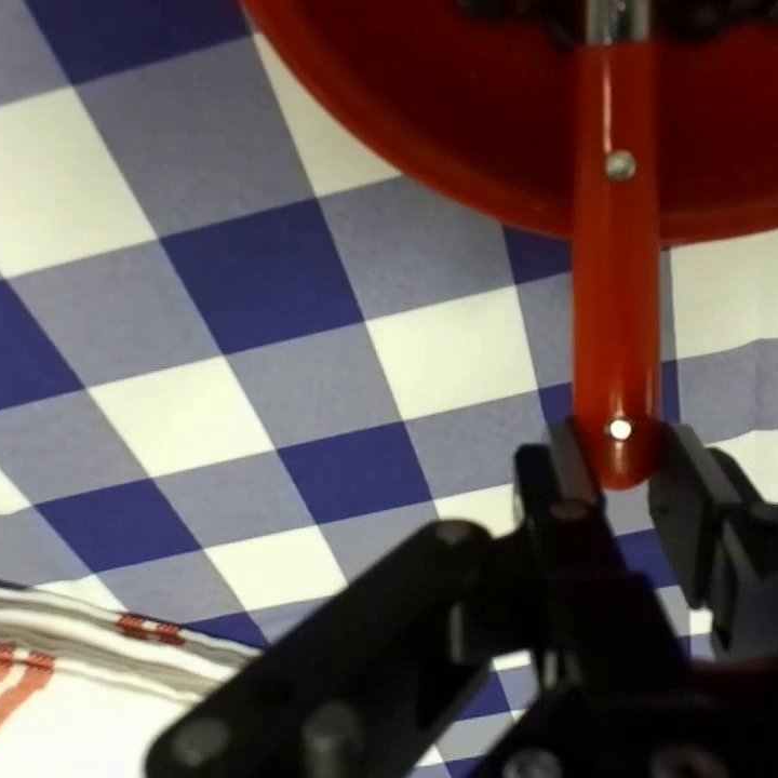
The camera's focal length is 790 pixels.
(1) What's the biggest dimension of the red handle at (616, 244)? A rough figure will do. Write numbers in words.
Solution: eighty-five millimetres
